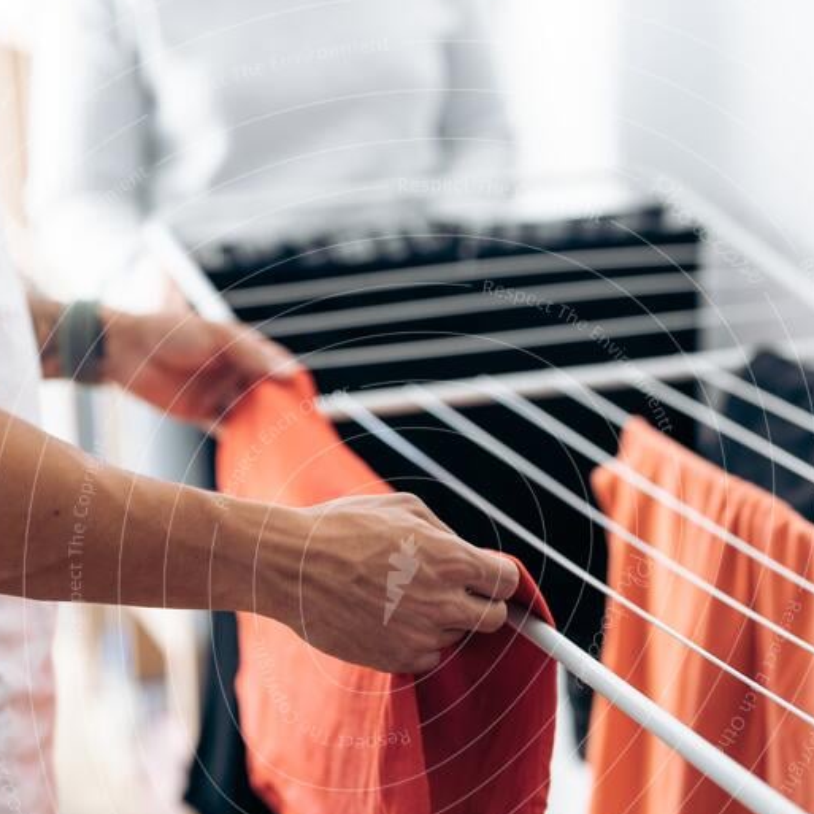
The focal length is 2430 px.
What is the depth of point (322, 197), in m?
2.825
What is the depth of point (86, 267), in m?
2.592
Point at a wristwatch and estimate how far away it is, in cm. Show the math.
Pixel: (81, 343)
Edge pixels: (81, 300), (83, 383)
Size in the image = sqrt((83 - 81)^2 + (383 - 300)^2) = 83 px
True size: about 6.9 cm
Distance from the camera = focal length * true size / size in the image = 2430 * 6.9 / 83 = 202.0 cm
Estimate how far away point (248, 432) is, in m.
2.022
